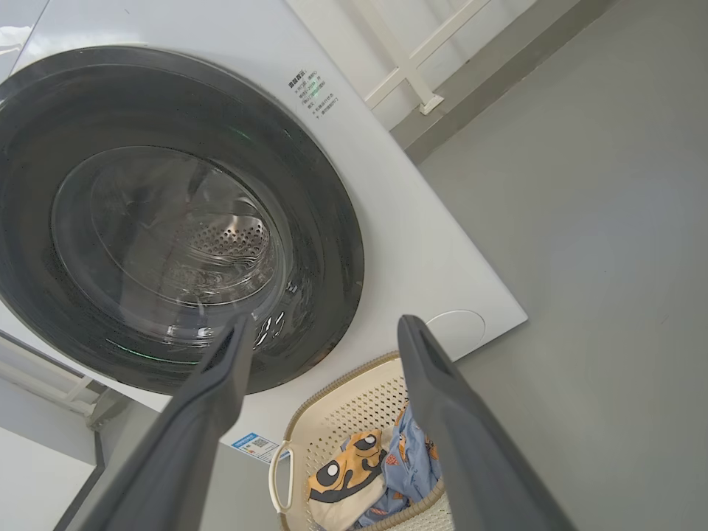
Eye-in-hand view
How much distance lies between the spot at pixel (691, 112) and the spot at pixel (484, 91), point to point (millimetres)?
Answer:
roughly 575 millimetres
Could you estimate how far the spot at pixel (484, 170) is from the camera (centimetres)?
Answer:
roughly 94.9 centimetres
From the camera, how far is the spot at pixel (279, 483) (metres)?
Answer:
roughly 0.525 metres
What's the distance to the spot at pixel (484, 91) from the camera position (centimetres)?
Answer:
roughly 112.8 centimetres
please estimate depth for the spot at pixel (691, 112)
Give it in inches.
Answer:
roughly 25.5 inches
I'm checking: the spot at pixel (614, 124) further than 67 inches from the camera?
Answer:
no
